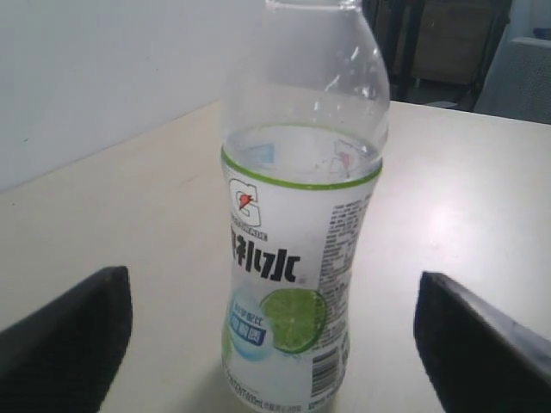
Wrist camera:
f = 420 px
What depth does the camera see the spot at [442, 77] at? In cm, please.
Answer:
298.7 cm
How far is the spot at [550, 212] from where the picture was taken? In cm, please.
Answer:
43.5 cm
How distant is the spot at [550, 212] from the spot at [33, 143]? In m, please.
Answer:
0.529 m
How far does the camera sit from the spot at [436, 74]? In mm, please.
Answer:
2995 mm
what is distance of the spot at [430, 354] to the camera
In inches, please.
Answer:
3.8 in
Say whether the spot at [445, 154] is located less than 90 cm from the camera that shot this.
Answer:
Yes
